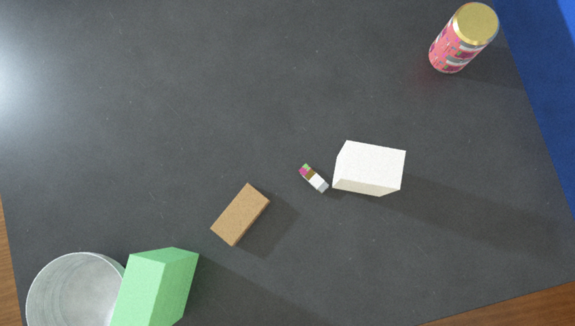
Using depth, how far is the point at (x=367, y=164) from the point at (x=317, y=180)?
Around 14 centimeters.
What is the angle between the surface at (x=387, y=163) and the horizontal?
Around 0 degrees.
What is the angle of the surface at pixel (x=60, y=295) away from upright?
Around 29 degrees.
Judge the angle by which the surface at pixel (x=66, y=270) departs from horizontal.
Around 67 degrees.
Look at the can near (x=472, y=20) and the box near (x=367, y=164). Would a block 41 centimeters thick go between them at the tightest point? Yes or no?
No.
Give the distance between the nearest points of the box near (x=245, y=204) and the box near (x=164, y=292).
Around 5 centimeters.
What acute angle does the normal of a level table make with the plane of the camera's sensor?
Around 81 degrees.
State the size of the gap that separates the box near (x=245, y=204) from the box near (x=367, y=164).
Around 10 centimeters.
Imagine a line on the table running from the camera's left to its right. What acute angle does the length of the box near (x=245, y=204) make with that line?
Around 51 degrees.
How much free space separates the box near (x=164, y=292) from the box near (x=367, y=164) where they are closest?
Around 24 centimeters.
